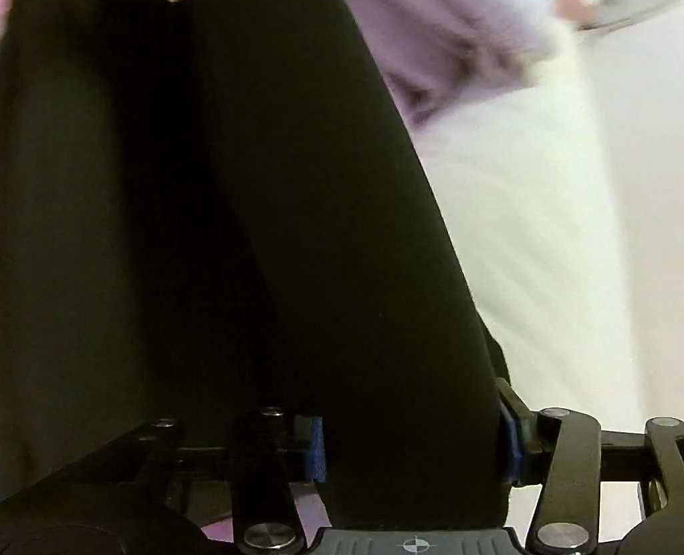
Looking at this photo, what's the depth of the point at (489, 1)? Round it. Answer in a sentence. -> Seen from the camera, the point at (489, 1) lies at a depth of 60 centimeters.
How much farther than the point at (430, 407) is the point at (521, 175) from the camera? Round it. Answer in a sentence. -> The offset in depth of the point at (521, 175) relative to the point at (430, 407) is 43 centimeters.
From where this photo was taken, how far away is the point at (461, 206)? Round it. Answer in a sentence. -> From the lens, the point at (461, 206) is about 52 centimeters away.
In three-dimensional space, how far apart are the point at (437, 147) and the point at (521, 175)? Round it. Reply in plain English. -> Straight-line distance, the point at (437, 147) to the point at (521, 175): 17 centimeters.
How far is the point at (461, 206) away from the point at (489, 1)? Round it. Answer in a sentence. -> The segment joining the point at (461, 206) and the point at (489, 1) has a length of 34 centimeters.
